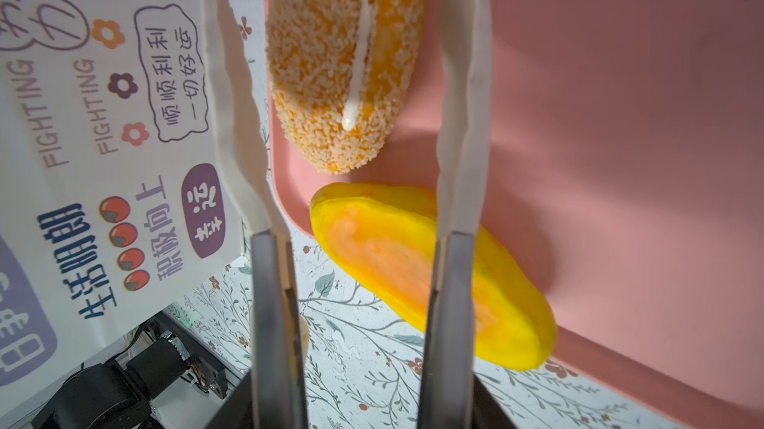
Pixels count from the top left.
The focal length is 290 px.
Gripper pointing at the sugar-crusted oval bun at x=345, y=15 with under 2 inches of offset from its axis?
no

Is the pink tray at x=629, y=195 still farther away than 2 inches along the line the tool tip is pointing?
no

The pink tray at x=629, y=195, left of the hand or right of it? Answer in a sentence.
In this image, the pink tray at x=629, y=195 sits on the gripper's right.

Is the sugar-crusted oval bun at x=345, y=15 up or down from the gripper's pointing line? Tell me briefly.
Move up.

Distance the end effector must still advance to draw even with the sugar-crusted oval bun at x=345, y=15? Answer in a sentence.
Projected onto the approach axis, the distance from the fingertips to the sugar-crusted oval bun at x=345, y=15 comes to 5 centimetres.

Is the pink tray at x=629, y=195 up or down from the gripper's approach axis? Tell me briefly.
It's up.

